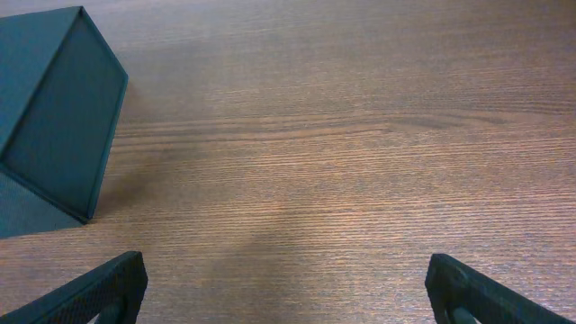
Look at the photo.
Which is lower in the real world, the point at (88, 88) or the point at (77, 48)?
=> the point at (88, 88)
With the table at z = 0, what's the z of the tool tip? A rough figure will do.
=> 10 cm
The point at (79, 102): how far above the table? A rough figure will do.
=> 5 cm
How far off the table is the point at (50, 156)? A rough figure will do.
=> 5 cm
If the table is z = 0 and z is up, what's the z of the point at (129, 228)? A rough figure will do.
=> 0 cm
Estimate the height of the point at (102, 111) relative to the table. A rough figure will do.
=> 2 cm
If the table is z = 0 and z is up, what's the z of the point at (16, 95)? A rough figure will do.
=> 8 cm
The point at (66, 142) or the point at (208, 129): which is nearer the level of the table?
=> the point at (208, 129)
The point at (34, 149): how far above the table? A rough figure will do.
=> 6 cm
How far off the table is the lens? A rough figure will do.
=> 20 cm
